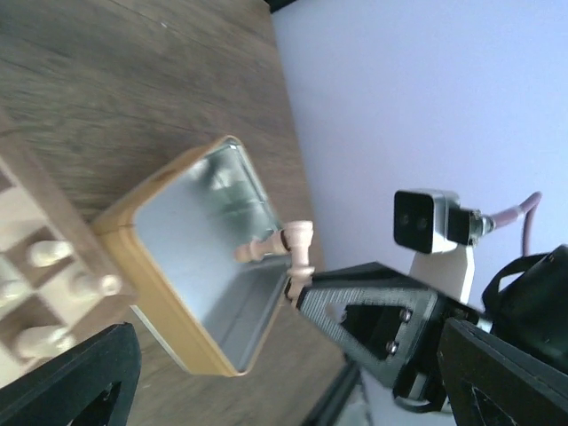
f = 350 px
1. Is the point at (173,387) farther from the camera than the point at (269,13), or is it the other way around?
the point at (269,13)
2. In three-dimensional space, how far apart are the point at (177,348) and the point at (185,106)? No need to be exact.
26 centimetres
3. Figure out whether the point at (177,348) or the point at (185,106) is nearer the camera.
the point at (177,348)
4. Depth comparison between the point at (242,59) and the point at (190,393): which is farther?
the point at (242,59)
